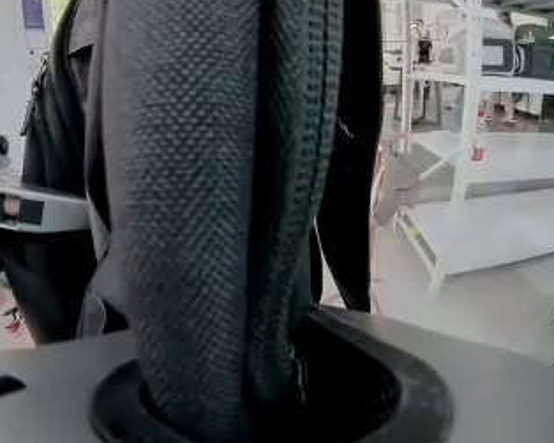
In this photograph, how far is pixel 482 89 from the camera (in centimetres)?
71.9

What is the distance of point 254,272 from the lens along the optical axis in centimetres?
6.6

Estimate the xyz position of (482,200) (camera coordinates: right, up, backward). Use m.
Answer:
(1.402, 0.102, -1.545)

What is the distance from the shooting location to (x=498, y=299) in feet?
3.682

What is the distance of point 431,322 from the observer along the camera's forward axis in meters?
1.122

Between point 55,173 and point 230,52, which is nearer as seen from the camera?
point 230,52

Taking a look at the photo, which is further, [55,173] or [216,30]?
[55,173]

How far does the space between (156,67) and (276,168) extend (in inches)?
1.28

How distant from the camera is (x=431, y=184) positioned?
161.3cm

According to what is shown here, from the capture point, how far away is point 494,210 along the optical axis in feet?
4.662

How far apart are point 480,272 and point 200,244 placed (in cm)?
170.9

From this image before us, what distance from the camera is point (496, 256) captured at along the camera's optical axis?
114.9cm

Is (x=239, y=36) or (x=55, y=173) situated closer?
(x=239, y=36)

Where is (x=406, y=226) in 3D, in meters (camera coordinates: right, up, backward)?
(0.822, -0.050, -1.598)

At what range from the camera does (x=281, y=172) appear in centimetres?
5.8

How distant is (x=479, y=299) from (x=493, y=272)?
23.6 centimetres

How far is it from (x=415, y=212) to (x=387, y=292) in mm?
599

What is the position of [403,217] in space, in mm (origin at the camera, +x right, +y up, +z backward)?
(831, 8, -1661)

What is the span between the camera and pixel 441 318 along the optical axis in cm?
112.7

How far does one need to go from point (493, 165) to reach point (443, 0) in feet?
3.130
